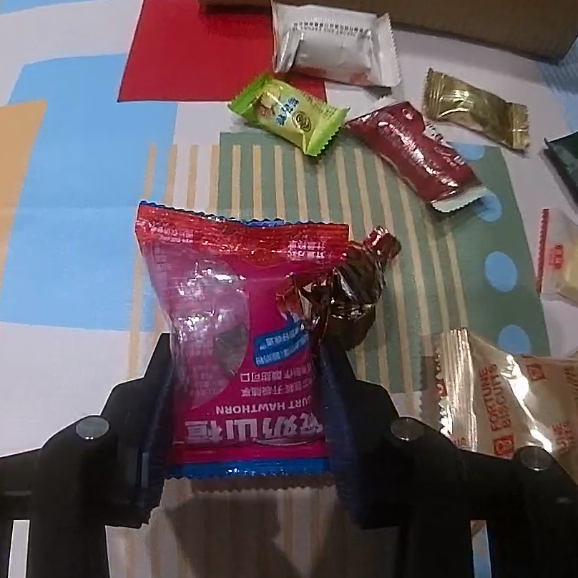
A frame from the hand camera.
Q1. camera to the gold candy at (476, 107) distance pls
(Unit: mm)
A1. Roughly 184 mm.

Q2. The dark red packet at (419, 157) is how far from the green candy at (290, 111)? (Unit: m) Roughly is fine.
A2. Roughly 0.05 m.

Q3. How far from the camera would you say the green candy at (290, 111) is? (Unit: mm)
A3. Roughly 171 mm.

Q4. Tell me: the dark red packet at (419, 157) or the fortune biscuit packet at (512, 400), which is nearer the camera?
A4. The fortune biscuit packet.

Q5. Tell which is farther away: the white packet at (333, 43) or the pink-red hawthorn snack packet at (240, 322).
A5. The white packet.

